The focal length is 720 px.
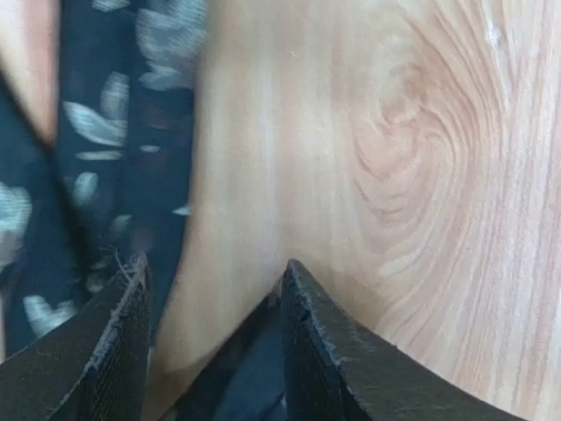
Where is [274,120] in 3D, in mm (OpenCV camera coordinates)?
(-2, -24, 191)

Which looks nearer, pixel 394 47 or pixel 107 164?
pixel 394 47

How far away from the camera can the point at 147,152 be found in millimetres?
200

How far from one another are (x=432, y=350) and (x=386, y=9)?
0.09 m

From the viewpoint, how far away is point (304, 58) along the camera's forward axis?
0.18m

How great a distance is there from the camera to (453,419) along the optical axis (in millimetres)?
77

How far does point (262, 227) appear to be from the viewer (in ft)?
0.67

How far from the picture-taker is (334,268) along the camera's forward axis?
0.20 m

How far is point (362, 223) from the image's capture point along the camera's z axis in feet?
0.64

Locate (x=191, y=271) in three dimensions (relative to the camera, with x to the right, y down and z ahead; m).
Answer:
(-0.027, 0.018, 0.217)

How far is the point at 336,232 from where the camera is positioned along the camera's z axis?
0.20 metres

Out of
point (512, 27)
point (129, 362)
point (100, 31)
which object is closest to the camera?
point (129, 362)

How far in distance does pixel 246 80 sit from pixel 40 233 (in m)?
0.08

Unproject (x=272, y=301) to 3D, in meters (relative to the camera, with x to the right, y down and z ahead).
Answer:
(-0.003, 0.026, 0.209)

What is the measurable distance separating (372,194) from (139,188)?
66mm

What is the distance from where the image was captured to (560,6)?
0.16 meters

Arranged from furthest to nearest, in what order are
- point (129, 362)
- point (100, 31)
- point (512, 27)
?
point (100, 31) → point (512, 27) → point (129, 362)

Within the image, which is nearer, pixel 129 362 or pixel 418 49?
pixel 129 362

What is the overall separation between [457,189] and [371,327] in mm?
48

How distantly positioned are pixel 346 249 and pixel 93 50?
0.289ft

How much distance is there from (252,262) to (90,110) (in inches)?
2.51

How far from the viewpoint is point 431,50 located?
0.17 meters
